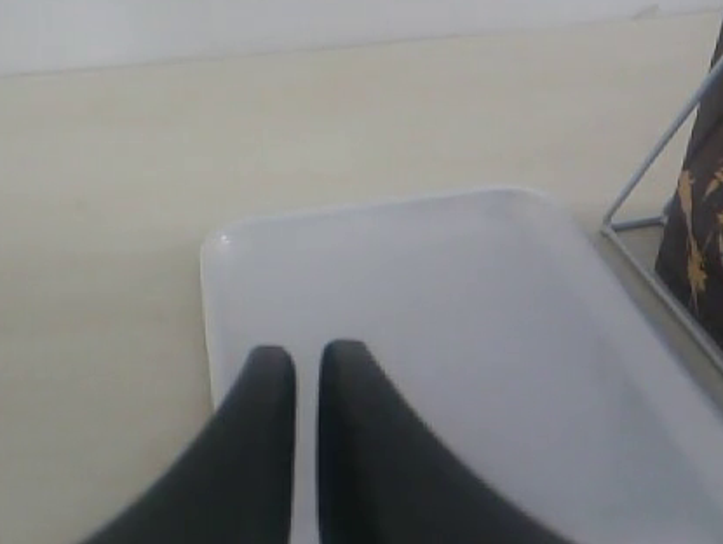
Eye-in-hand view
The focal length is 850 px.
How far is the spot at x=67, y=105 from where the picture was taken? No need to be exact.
60cm

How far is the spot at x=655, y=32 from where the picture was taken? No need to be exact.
70cm

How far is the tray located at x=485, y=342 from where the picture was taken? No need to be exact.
41cm

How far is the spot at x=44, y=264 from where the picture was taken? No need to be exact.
46cm

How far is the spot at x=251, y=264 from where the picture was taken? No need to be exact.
45cm

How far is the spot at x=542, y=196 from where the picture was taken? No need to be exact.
48cm

